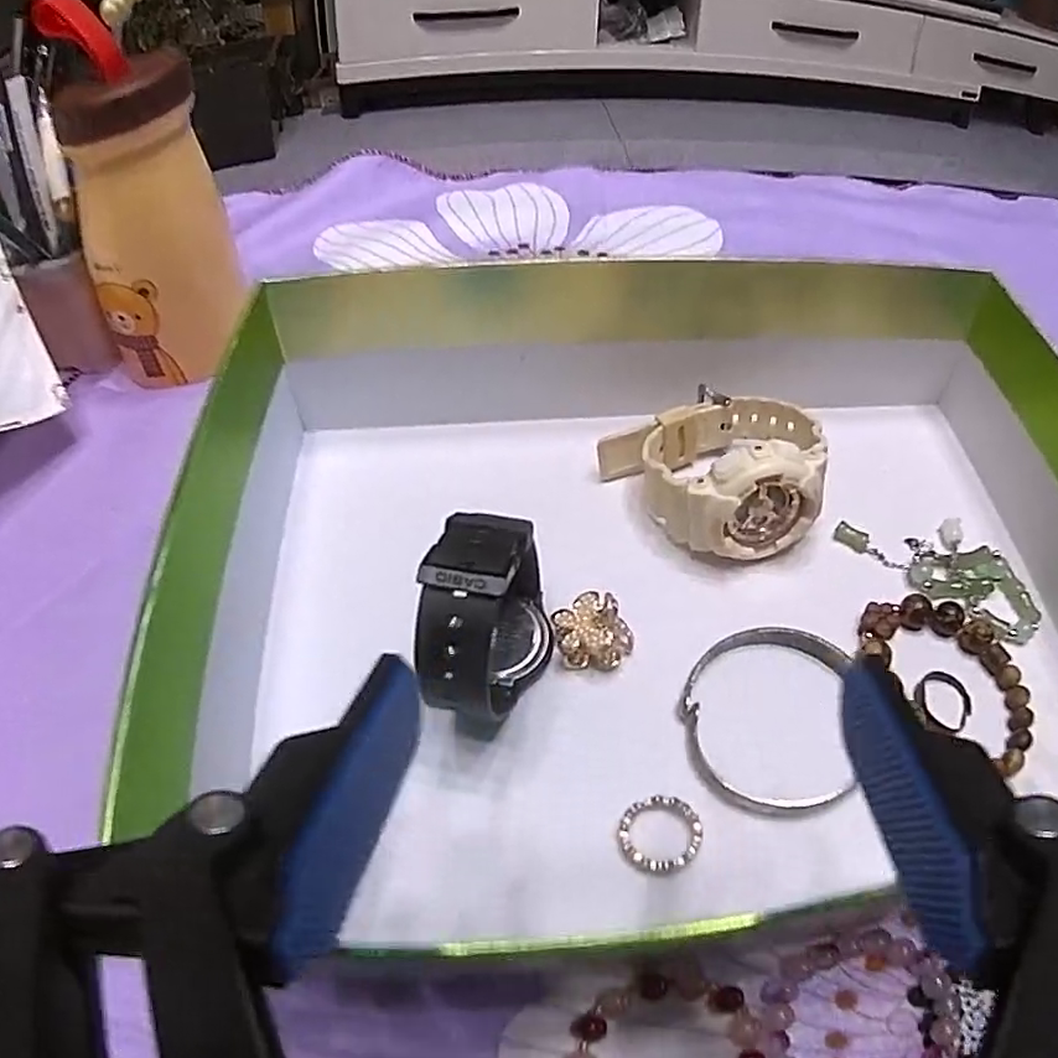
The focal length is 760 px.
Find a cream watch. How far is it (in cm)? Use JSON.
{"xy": [753, 501], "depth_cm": 24.2}
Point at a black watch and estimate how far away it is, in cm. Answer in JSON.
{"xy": [478, 634], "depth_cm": 16.7}
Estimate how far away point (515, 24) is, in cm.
150.3
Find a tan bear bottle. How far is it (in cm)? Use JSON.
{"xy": [148, 205], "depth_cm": 24.8}
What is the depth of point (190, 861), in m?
0.062
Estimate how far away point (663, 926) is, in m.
0.173
